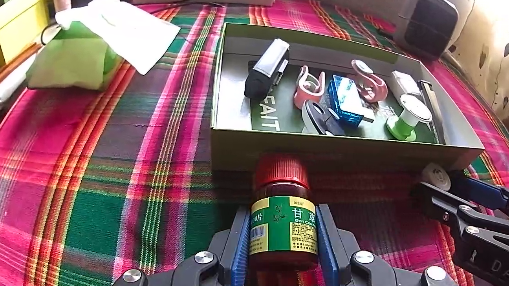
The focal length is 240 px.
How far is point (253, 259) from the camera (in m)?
0.096
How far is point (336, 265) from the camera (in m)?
0.076
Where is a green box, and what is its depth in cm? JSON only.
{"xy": [238, 145], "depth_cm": 12.6}
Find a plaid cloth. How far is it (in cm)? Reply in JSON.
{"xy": [90, 186], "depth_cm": 11.5}
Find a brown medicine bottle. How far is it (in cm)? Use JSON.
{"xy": [282, 237], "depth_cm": 9.5}
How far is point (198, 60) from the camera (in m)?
0.214
